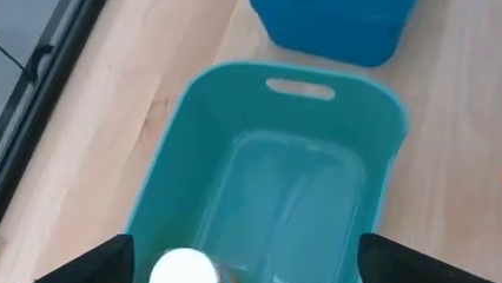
how much do i slide the jaws over and up or down so they're lined up on the blue bin seen at 332,12
=> 2.9 in to the right, 3.1 in up.
how much further does the gripper need to advance to be level with the blue bin seen at 332,12
=> 7.8 in.
In which direction and by how much should the end effector translate sideways to align with the teal bin seen at 264,189?
=> 1.2 in to the right.
How much further along its pointing direction must the tool tip go to reach the level of the teal bin seen at 264,189?
=> 7.5 in.
